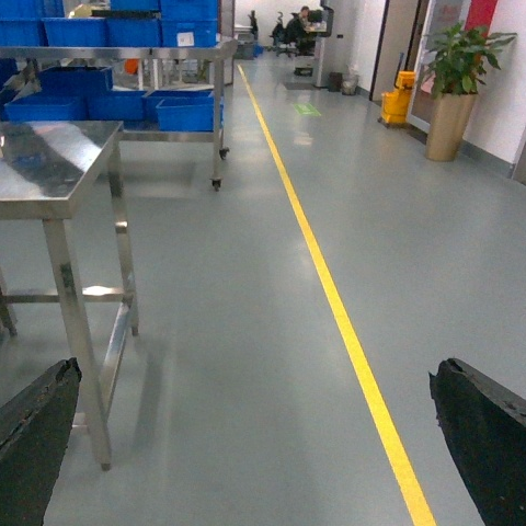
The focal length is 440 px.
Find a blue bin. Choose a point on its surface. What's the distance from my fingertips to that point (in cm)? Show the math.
Where the fingertips would meet: at (252, 372), depth ≈ 10.1 cm
Blue bin: at (92, 35), depth ≈ 263.6 cm
Forward = object depth - fingertip depth = 263.6 - 10.1 = 253.5 cm
Right of the fingertips ≈ -73.3 cm
Down from the fingertips ≈ -145.2 cm
Straight-line distance = sqrt(forward^2 + right^2 + down^2) = sqrt(253.5^2 + (-73.3)^2 + (-145.2)^2) = 301.2 cm
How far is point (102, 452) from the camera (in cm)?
113.2
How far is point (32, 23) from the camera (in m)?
2.592
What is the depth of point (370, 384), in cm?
145.9
